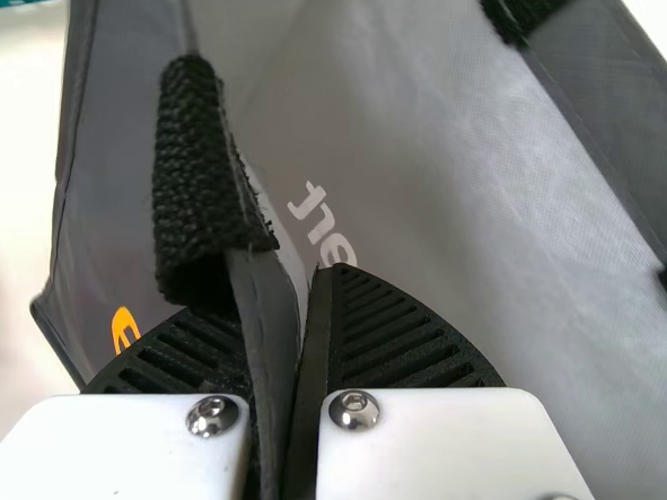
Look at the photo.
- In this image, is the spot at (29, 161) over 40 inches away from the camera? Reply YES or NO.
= NO
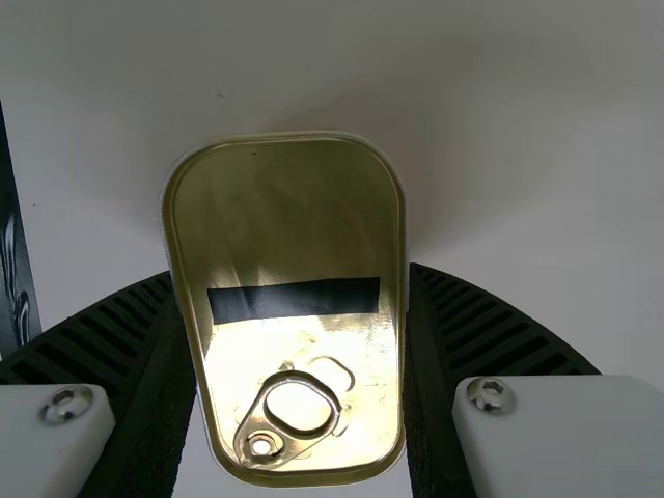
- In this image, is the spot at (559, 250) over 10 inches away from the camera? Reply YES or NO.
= NO
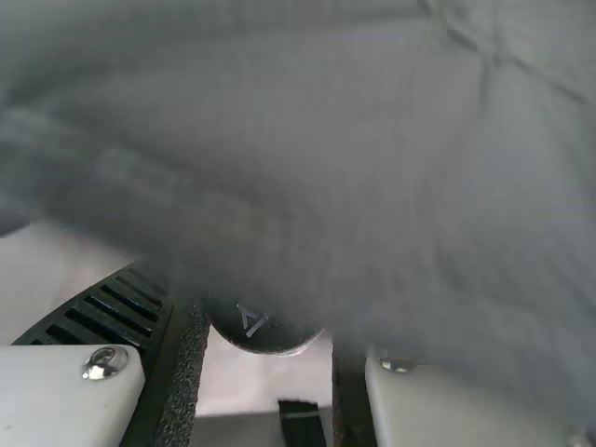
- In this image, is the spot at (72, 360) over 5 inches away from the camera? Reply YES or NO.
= NO
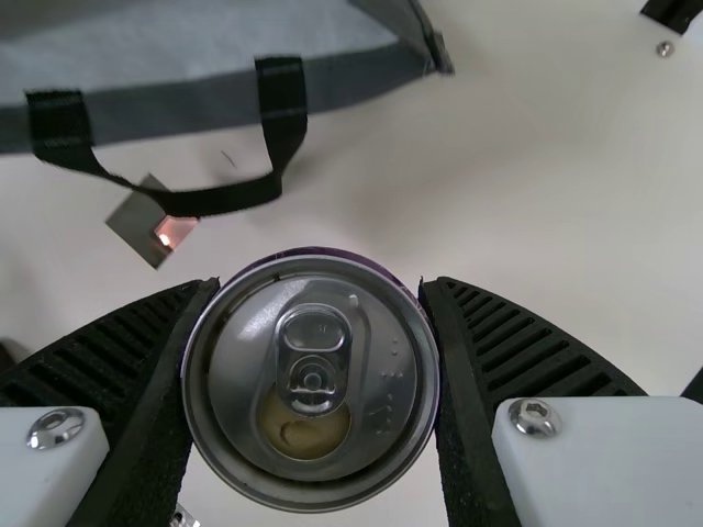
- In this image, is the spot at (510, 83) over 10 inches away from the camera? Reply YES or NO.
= YES
